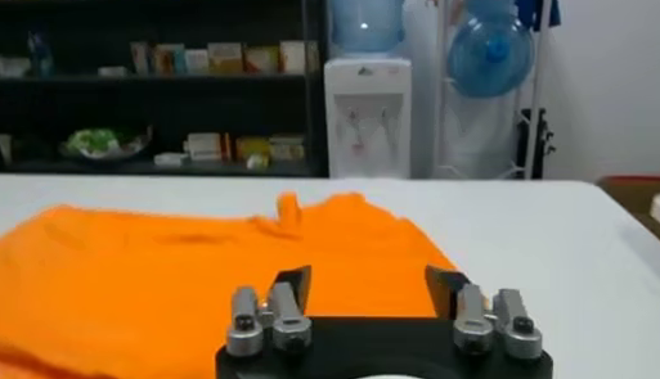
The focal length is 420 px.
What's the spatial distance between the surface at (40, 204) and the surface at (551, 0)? ~1.47 meters.
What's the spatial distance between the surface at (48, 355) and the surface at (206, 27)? ~1.76 meters.
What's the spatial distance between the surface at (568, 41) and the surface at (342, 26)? ~0.92 meters.
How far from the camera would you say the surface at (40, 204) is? ~0.54 meters.
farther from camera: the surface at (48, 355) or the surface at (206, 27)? The surface at (206, 27).
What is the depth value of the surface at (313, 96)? ~1.67 meters.
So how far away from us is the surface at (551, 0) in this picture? ~1.31 meters.
